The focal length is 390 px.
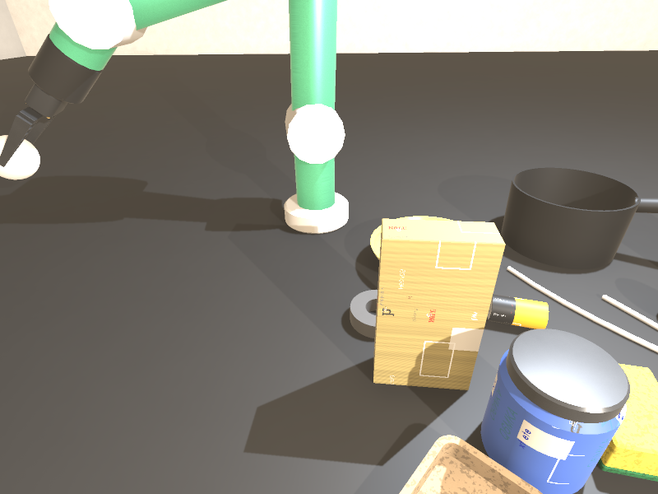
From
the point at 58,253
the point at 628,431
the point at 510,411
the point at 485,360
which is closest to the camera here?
the point at 510,411

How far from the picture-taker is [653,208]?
54.1 cm

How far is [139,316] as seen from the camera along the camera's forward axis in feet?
1.637

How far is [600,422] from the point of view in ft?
0.861

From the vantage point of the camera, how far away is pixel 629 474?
318mm

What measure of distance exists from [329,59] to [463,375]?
1.482ft

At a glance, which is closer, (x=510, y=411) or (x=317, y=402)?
(x=510, y=411)

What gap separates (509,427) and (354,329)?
20.8 centimetres

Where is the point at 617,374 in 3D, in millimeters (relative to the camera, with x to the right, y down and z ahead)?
(205, 90, 277)

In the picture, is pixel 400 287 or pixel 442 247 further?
pixel 400 287

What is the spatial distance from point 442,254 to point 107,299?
45.3 cm

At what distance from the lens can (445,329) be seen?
35.5 cm

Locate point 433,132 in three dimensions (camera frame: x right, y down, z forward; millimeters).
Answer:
(319, -349, 1194)

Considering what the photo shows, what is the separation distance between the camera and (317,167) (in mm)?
633

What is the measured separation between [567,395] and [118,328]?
47.4 centimetres

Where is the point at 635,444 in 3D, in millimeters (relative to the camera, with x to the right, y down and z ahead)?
(240, 154, 306)

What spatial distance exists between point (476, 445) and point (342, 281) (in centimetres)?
26.8

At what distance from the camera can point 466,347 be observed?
364 mm

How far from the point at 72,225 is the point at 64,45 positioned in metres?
0.337

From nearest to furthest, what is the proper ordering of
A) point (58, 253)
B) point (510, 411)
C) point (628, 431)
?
point (510, 411), point (628, 431), point (58, 253)

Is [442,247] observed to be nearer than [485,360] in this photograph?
Yes

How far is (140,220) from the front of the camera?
0.730 metres

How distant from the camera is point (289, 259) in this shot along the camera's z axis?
605mm
